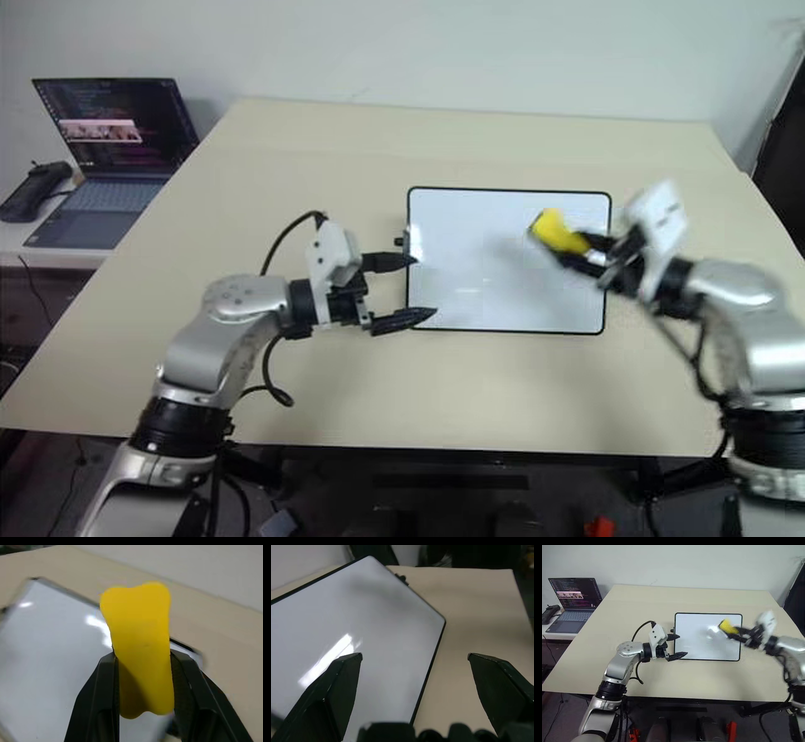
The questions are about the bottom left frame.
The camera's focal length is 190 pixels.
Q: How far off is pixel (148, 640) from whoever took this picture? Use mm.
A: About 91 mm
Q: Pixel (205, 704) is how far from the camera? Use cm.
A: About 6.4 cm
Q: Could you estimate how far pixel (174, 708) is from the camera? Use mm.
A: About 91 mm
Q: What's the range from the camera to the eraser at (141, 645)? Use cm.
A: About 9.1 cm
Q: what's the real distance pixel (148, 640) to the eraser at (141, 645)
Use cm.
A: About 0.5 cm
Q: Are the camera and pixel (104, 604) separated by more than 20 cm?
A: Nope
